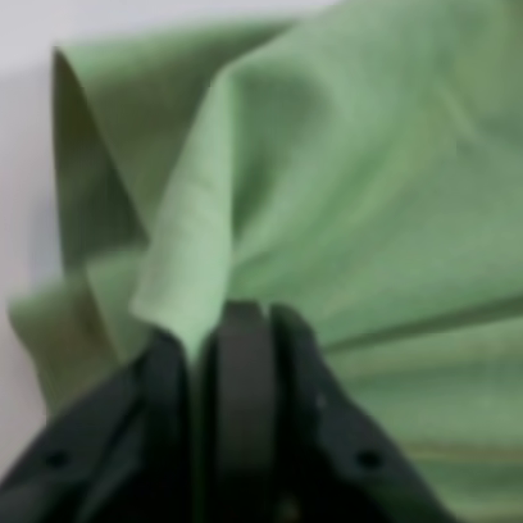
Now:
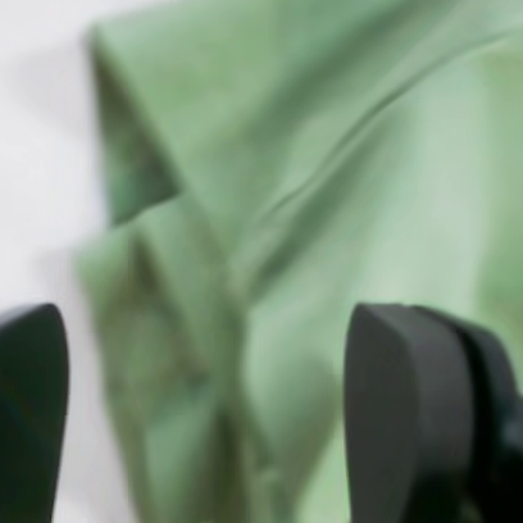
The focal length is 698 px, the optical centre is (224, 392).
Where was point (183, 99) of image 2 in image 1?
[147, 139]
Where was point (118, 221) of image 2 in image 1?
[68, 267]
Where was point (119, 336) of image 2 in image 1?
[73, 386]
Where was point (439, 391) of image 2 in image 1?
moved
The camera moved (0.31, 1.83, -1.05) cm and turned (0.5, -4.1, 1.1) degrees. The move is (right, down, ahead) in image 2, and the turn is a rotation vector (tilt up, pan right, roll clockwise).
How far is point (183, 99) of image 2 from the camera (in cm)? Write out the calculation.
Match in image 1: (147, 139)
Lens distortion: small
Without the rotation = (147, 139) rotated by (-0.5, 4.1, -1.1) degrees = (193, 148)
Parallax in y = 148 - 99 = 49 px
Pixels from centre = 148 - 392 = -244 px
Depth = (focal length × move down - pixels from centre × move ahead) / parallax = (698 × 1.83 - (-244) × (-1.05)) / 49 = (1277.34 - 256.2) / 49 = 1021.14 / 49 = 20.8 cm
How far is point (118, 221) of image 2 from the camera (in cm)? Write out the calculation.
Match in image 1: (68, 267)
Lens distortion: small
Without the rotation = (68, 267) rotated by (-0.5, 4.1, -1.1) degrees = (118, 277)
Parallax in y = 277 - 221 = 56 px
Pixels from centre = 277 - 392 = -115 px
Depth = (focal length × move down - pixels from centre × move ahead) / parallax = (698 × 1.83 - (-115) × (-1.05)) / 56 = (1277.34 - 120.75) / 56 = 1156.59 / 56 = 20.7 cm
